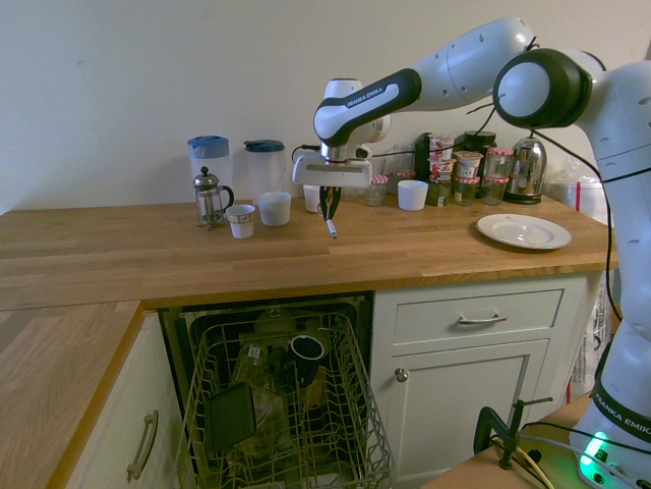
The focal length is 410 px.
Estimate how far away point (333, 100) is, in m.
0.813
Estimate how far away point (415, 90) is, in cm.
69.8
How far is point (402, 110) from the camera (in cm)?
74.0
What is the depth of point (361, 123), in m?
0.780
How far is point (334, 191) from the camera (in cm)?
103.9
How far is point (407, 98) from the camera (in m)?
0.709
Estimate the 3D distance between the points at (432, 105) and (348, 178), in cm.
33.8
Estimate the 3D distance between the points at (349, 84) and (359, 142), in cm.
13.9
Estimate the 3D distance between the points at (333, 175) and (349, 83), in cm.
22.0
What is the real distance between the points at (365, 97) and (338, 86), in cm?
17.1
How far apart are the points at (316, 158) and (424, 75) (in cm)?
35.6
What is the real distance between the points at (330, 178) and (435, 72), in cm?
39.1
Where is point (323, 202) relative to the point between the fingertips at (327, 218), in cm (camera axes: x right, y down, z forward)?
-0.8, -4.0, -3.4
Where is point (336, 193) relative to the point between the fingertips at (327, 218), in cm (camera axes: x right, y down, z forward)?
2.3, -6.2, -4.1
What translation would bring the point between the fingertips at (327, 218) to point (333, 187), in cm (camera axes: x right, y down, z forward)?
1.5, -7.4, -4.8
